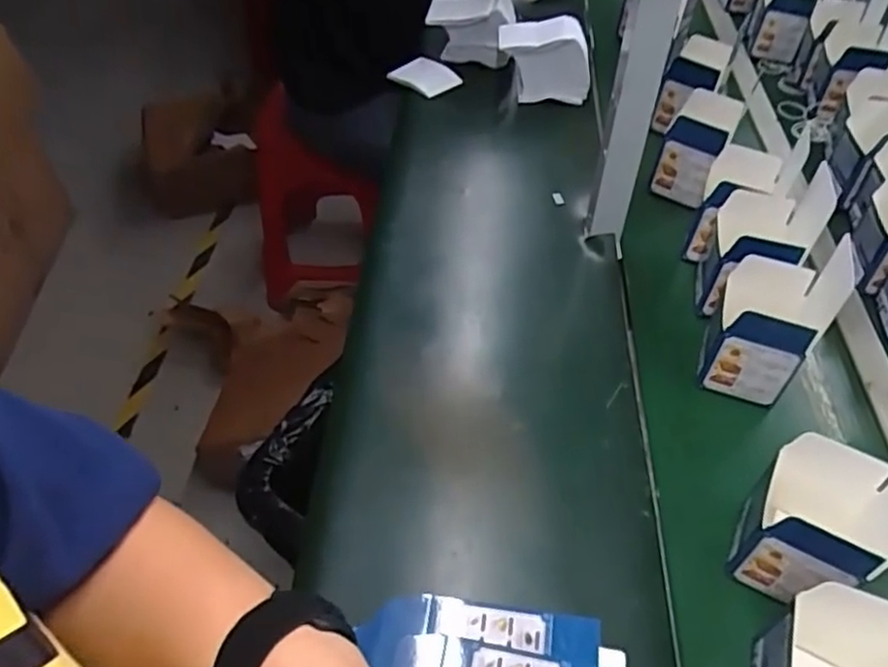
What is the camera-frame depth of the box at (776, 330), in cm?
69.9
